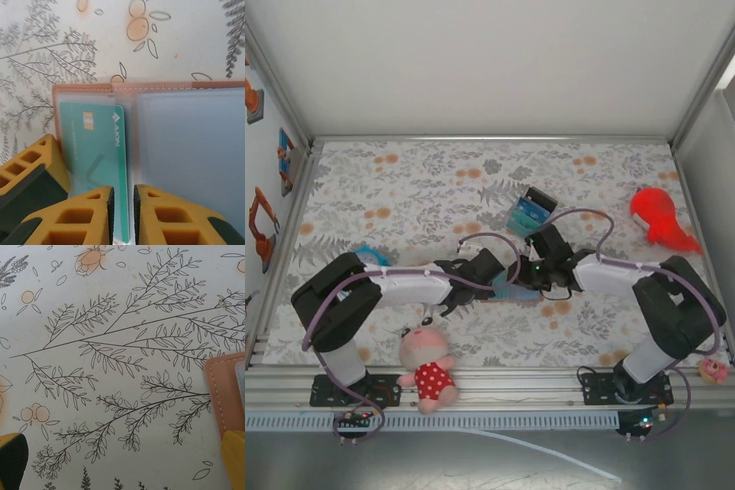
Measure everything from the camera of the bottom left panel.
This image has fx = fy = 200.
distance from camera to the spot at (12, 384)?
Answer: approx. 13 cm
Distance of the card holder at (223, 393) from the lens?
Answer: approx. 10 cm
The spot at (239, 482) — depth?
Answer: approx. 8 cm
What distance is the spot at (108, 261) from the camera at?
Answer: approx. 13 cm
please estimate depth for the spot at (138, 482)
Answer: approx. 10 cm
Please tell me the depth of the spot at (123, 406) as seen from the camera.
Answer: approx. 11 cm
